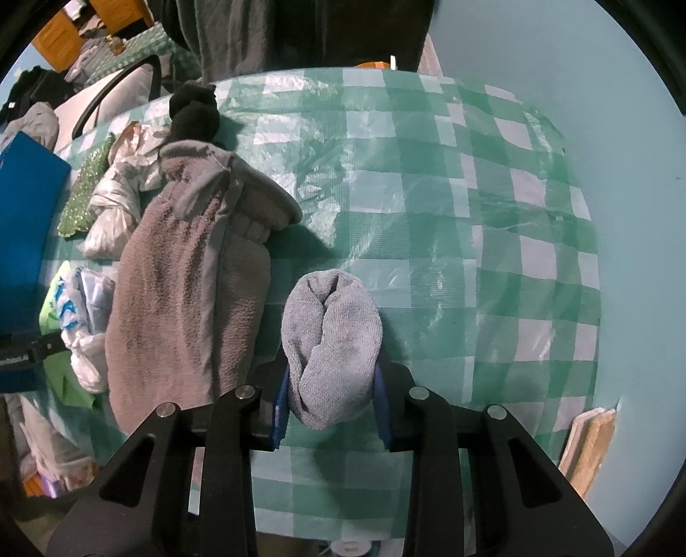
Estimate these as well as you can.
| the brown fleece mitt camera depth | 11.4 cm. |
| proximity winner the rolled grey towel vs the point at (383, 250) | The rolled grey towel. |
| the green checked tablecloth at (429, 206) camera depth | 15.9 cm. |
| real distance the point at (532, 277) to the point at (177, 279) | 21.9 cm. |
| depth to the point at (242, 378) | 13.2 cm. |
